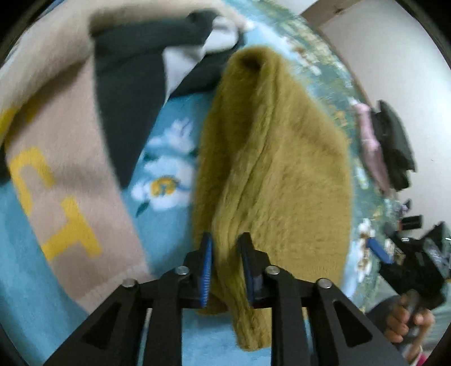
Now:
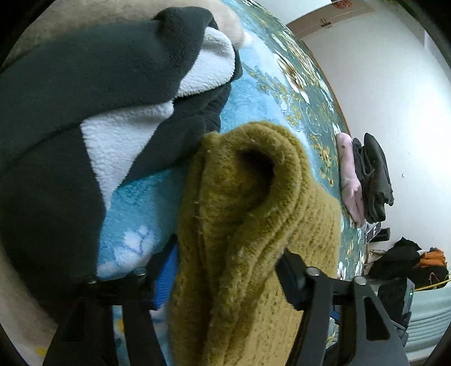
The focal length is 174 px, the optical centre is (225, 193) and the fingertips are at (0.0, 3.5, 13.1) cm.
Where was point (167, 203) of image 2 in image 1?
[202, 110]
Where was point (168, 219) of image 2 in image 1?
[203, 118]
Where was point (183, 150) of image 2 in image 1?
[210, 80]
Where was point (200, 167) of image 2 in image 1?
[220, 85]
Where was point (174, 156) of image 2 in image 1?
[206, 83]
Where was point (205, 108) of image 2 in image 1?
[223, 61]
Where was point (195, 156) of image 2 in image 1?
[218, 82]
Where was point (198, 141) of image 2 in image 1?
[220, 76]
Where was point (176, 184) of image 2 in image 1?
[207, 101]
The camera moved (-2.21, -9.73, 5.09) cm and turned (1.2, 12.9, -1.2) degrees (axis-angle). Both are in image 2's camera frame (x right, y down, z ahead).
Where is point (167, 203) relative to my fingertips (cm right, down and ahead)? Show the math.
In image 1: (202, 110)
Lens distortion: too large to triangulate
Depth by eye ≈ 11.8 cm
Right of the camera = (x - centre x) · depth / focal length = (167 - 225) · 11.8 / 174 = -3.9 cm
Down from the camera = (y - centre y) · depth / focal length = (203 - 193) · 11.8 / 174 = 0.7 cm
From the fingertips = (right, down, depth) - fingertips = (-3.9, 0.7, 11.8) - (0.0, 3.5, 13.1) = (-3.9, -2.8, -1.3) cm
Is that point where the fingertips would close? no
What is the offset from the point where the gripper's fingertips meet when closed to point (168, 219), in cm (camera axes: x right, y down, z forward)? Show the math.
In image 1: (203, 118)
Lens distortion: too large to triangulate
Depth by eye ≈ 11.7 cm
Right of the camera ≈ -4.0 cm
Down from the camera ≈ 1.9 cm
From the fingertips = (right, down, depth) - fingertips = (-4.0, 1.9, 11.7) - (0.0, 3.5, 13.1) = (-4.0, -1.6, -1.4) cm
Is that point where the fingertips would close? no
